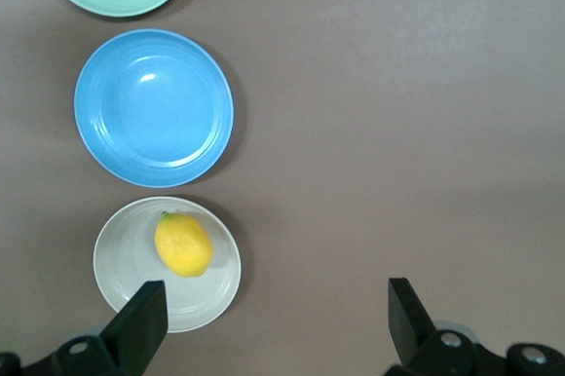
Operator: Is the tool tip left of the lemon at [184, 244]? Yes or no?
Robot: No.
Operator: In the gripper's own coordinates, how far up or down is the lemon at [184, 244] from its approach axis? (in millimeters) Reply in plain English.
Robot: The up/down offset of the lemon at [184, 244] from the tool axis, in gripper coordinates, is 94 millimeters down.
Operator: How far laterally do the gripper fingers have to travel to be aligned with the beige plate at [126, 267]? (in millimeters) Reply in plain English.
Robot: Lining my fingers up with the beige plate at [126, 267] takes a sideways move of 233 millimeters to the left.
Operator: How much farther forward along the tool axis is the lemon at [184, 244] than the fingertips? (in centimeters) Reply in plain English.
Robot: In the pointing direction, the distance still to close between the jaws and the lemon at [184, 244] is 29 centimeters.
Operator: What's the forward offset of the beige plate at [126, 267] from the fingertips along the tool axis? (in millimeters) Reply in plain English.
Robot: The along-axis distance from the fingertips to the beige plate at [126, 267] works out to 346 millimeters.
